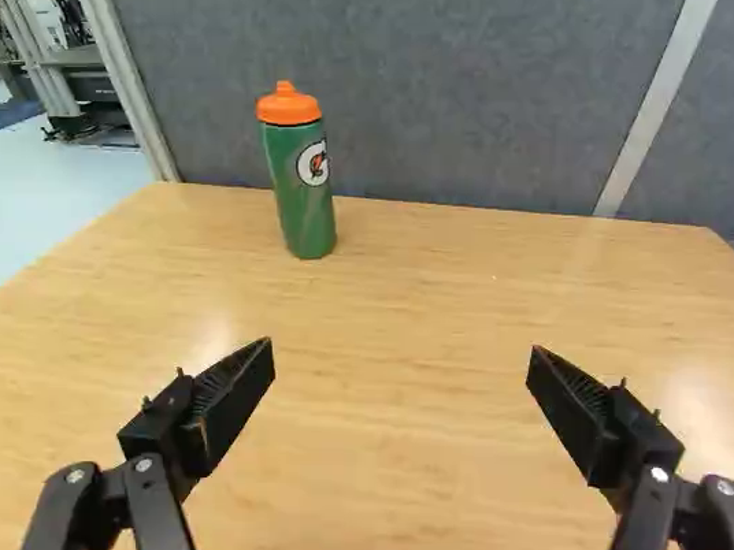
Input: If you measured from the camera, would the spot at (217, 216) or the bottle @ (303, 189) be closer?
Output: bottle @ (303, 189)
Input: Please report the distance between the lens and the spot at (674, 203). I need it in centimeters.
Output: 54
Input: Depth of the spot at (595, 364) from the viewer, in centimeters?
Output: 34
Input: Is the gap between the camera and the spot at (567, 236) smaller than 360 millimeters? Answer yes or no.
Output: no
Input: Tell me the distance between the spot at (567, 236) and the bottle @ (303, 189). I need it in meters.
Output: 0.43
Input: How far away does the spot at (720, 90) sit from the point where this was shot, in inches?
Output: 17
